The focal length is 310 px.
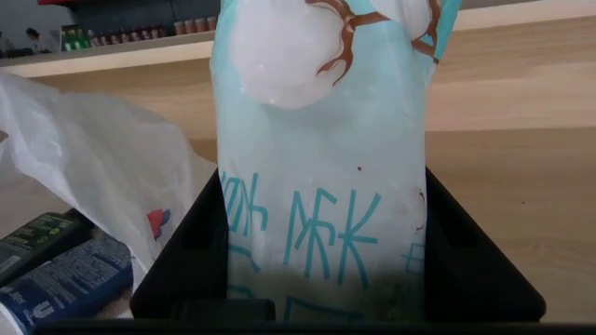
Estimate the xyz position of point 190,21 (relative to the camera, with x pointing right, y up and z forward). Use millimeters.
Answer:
(-621, 853, 1728)

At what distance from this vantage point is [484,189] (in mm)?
311

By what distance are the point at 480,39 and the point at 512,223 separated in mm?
219

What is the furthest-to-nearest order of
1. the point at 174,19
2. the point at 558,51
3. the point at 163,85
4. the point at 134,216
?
the point at 174,19 > the point at 163,85 > the point at 558,51 > the point at 134,216

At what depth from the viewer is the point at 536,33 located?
34.1 cm

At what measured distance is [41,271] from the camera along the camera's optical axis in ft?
0.763

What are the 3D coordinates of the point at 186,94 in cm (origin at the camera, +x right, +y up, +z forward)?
(-17.4, 11.8, 46.9)

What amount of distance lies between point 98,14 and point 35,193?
83.61 inches

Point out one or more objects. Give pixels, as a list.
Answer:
- pack [326, 167]

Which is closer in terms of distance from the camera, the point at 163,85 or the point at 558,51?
the point at 558,51

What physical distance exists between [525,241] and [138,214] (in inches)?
11.69

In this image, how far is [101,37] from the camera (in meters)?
1.757

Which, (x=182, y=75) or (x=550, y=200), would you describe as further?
(x=182, y=75)

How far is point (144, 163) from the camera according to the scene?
0.206 meters

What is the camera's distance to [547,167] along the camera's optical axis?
1.076ft

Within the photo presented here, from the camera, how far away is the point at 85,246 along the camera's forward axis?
260 millimetres

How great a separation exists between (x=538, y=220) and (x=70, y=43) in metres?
2.239

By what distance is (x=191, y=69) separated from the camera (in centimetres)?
44.4
